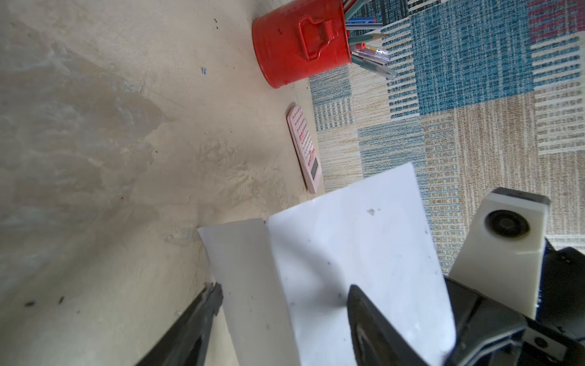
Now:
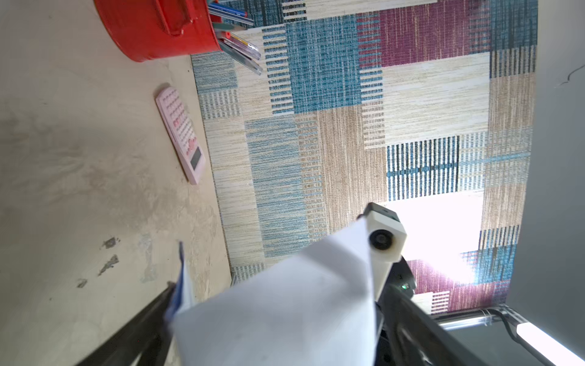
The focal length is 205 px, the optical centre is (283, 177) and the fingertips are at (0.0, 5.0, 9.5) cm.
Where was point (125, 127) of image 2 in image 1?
[269, 144]
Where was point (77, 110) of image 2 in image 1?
[245, 134]
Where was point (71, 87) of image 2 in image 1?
[242, 116]
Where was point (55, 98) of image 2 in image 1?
[235, 126]
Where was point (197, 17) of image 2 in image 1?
[334, 36]
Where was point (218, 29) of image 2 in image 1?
[352, 43]
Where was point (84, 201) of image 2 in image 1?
[249, 206]
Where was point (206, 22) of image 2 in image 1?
[342, 39]
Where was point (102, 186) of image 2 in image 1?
[257, 194]
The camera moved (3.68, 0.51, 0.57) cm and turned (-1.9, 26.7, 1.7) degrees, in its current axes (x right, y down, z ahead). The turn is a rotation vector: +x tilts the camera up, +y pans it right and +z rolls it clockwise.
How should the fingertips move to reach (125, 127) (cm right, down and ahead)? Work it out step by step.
Match in image 1: (269, 144)
Lens distortion: small
Corrected for the turn = (269, 144) rotated by (1.9, -26.7, -1.7) degrees = (160, 133)
Parallax in x = 160 − 125 = 35 px
Pixels from centre = 160 − 283 = -123 px
Depth = (focal length × move right − pixels from centre × move ahead) ÷ parallax = (205 × 3.68 − (-123) × 0.57) ÷ 35 = (754.4 − (-70.11)) ÷ 35 = 824.51 ÷ 35 = 23.6 cm
Right of the camera ≈ -18.2 cm
Down from the camera ≈ -5.4 cm
Offset = (right, down, depth) − fingertips = (-18.2, -5.4, 23.6) − (0.0, 5.0, 9.5) = (-18.2, -10.4, 14.1) cm
Between the fingers? no
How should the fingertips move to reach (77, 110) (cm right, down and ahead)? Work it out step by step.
Match in image 1: (245, 134)
Lens distortion: small
Corrected for the turn = (245, 134) rotated by (1.9, -26.7, -1.7) degrees = (125, 119)
Parallax in x = 125 − 77 = 48 px
Pixels from centre = 125 − 283 = -158 px
Depth = (focal length × move right − pixels from centre × move ahead) ÷ parallax = (205 × 3.68 − (-158) × 0.57) ÷ 48 = (754.4 − (-90.06)) ÷ 48 = 844.46 ÷ 48 = 17.6 cm
Right of the camera ≈ -17.7 cm
Down from the camera ≈ -5.4 cm
Offset = (right, down, depth) − fingertips = (-17.7, -5.4, 17.6) − (0.0, 5.0, 9.5) = (-17.7, -10.4, 8.1) cm
Between the fingers? no
